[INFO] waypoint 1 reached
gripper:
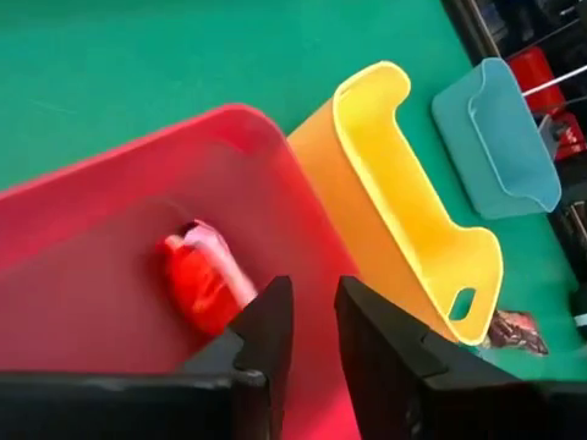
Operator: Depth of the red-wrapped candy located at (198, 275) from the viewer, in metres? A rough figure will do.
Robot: 0.15 m
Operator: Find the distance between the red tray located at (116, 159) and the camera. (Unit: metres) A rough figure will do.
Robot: 0.11 m
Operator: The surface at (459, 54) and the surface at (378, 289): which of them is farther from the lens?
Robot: the surface at (459, 54)
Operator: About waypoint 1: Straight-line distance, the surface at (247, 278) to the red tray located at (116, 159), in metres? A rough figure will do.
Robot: 0.08 m
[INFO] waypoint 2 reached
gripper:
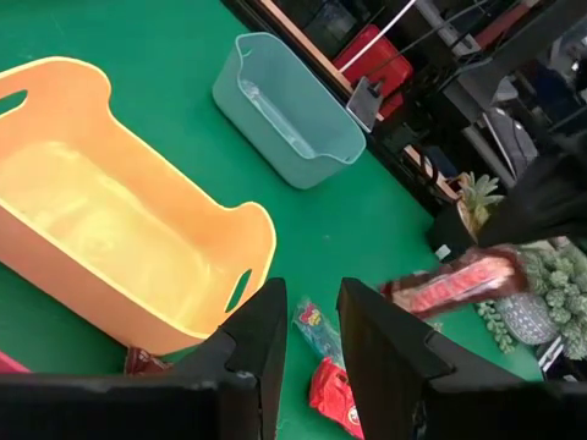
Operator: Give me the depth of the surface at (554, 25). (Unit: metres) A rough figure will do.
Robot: 0.47 m
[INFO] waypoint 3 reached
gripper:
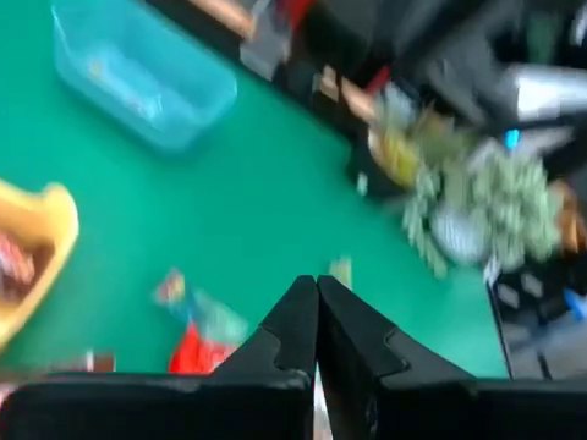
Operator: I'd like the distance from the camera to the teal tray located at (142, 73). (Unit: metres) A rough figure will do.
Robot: 0.40 m
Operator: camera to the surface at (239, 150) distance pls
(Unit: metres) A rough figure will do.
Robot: 0.43 m
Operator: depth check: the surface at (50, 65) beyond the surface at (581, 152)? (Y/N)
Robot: N
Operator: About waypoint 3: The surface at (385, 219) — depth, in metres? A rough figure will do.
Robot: 0.52 m
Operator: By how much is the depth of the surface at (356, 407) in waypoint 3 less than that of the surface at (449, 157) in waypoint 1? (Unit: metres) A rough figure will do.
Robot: 0.34 m
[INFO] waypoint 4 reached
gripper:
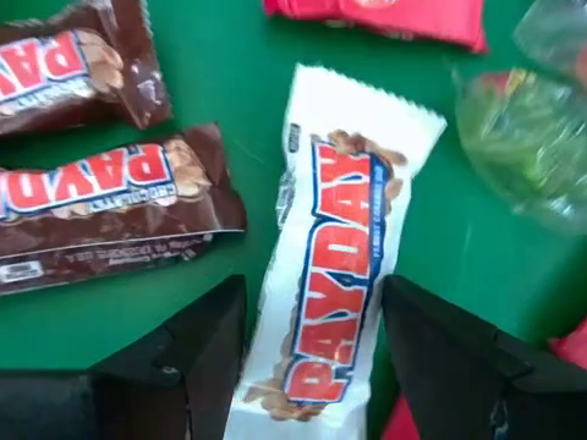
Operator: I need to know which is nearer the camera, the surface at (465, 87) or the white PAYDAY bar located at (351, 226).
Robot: the white PAYDAY bar located at (351, 226)
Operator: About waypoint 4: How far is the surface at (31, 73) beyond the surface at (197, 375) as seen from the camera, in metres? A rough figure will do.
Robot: 0.04 m
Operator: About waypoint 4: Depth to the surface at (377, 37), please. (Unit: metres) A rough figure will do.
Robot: 0.14 m
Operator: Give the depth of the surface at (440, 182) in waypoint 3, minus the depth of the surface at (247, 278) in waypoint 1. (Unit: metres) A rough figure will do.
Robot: 0.35 m
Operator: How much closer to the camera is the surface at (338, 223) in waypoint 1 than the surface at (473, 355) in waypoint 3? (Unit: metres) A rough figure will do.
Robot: 0.26 m
